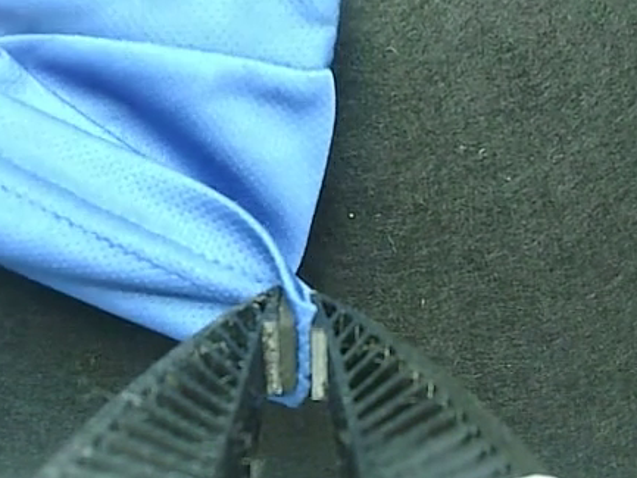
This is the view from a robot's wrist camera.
**For this image, determine the depth of pixel column 215, row 402.**
103 mm.

**Of pixel column 169, row 409 and pixel column 305, row 444, which is a longer way from the camera?**
Pixel column 305, row 444.

**Which is closer to where the photo was taken from, the shirt at column 114, row 77 or pixel column 452, row 180?**
The shirt at column 114, row 77.

**Pixel column 115, row 428 or pixel column 122, row 258: which one is farther away from the camera?**
Pixel column 122, row 258.

**Depth to pixel column 25, row 74, please.**
162 mm.

**Please give distance of the shirt at column 114, row 77 from pixel column 169, row 409.**
90 mm.

**How much is the distance from pixel column 122, row 258 to pixel column 305, row 444?**
81 mm.

